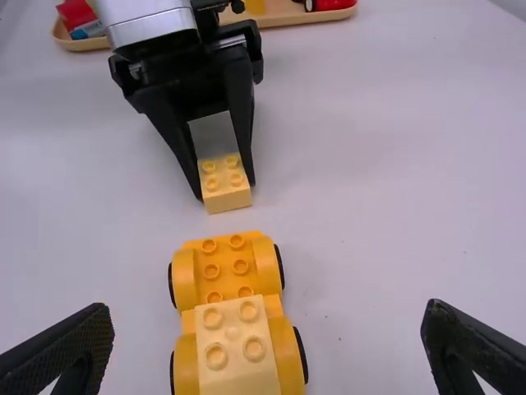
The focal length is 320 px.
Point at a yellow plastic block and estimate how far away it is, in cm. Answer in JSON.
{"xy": [225, 187], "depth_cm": 21.7}
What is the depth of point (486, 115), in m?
0.29
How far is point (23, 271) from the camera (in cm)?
20.1
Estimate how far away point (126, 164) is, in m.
0.26
